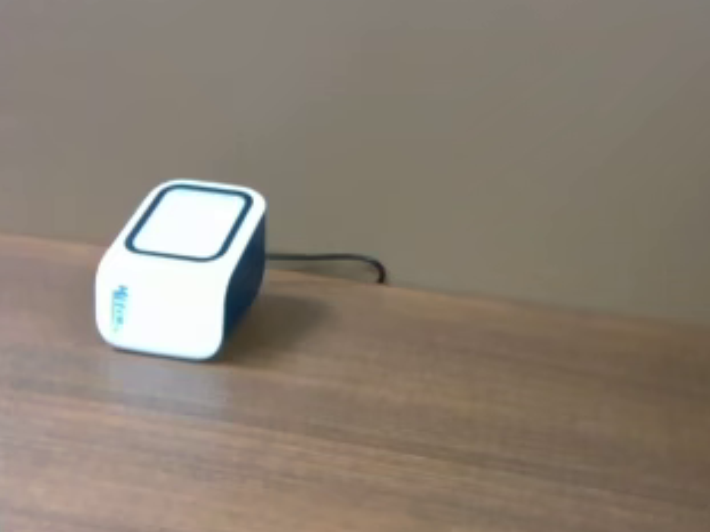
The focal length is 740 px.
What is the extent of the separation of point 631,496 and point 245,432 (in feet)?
0.73

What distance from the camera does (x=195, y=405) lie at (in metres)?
0.46

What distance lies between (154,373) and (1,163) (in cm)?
30.9

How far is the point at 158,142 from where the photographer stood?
64.6 cm

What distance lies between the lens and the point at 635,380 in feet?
1.66

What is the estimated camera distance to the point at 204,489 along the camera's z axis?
0.39 m

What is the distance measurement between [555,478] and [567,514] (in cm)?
3.1

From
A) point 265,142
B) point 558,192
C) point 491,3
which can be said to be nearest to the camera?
point 491,3

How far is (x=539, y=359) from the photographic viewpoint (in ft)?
1.73

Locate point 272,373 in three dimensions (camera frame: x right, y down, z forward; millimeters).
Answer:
(-53, 72, 497)

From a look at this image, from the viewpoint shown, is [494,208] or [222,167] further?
[222,167]

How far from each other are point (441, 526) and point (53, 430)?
0.745 feet

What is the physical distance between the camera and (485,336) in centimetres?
55.6

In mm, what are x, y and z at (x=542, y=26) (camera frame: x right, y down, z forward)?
(136, -173, 533)

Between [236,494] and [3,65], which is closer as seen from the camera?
[236,494]

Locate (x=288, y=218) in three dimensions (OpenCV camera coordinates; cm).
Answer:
(-5.4, -4.0, 64.4)

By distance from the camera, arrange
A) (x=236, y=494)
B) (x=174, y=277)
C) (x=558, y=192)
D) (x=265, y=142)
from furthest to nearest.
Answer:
(x=265, y=142), (x=558, y=192), (x=174, y=277), (x=236, y=494)

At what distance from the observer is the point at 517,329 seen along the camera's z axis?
22.44 inches

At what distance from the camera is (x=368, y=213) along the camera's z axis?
0.62 metres

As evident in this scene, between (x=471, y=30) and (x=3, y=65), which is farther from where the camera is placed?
(x=3, y=65)

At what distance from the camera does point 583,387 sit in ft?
1.62

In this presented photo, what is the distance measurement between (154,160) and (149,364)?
0.706ft

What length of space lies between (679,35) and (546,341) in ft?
0.79
